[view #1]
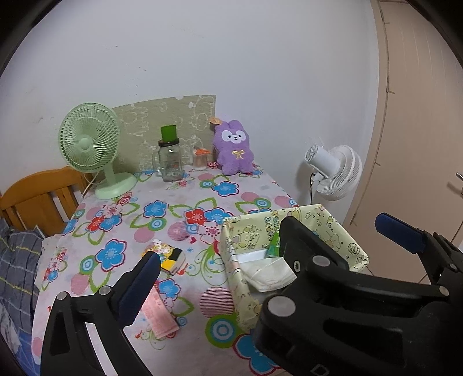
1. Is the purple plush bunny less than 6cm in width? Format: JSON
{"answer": false}
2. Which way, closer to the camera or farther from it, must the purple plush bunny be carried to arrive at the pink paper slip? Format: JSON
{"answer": "closer"}
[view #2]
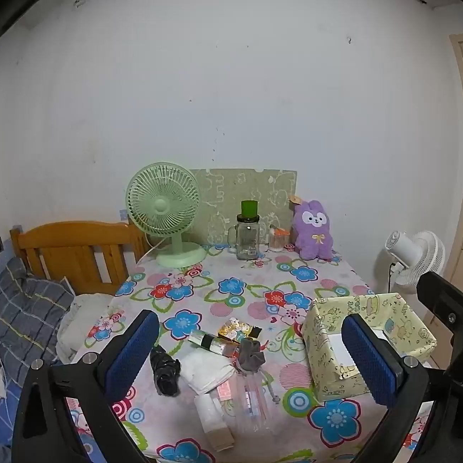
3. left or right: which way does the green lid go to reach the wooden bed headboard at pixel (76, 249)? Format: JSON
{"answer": "left"}
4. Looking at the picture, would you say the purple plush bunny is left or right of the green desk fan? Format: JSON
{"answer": "right"}
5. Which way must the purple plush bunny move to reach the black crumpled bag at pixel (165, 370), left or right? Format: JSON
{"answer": "left"}
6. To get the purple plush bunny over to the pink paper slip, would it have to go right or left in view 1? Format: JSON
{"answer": "left"}
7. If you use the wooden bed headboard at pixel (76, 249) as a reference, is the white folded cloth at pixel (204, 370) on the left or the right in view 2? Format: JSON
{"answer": "right"}
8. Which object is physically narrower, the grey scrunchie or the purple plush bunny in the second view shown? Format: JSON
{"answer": "grey scrunchie"}
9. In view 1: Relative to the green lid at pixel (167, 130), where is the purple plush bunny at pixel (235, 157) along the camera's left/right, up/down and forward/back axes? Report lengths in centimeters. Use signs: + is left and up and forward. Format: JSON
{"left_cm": -21, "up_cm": -7, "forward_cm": 11}
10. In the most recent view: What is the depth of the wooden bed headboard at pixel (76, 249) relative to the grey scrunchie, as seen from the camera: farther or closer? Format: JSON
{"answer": "farther"}
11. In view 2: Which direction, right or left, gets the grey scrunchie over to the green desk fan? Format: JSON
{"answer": "left"}
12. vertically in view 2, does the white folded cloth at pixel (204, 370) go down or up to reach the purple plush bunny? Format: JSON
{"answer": "up"}
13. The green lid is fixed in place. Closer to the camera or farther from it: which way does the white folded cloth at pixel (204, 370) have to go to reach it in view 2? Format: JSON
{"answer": "farther"}
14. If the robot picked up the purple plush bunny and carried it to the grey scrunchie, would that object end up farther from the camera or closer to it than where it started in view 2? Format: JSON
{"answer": "closer"}
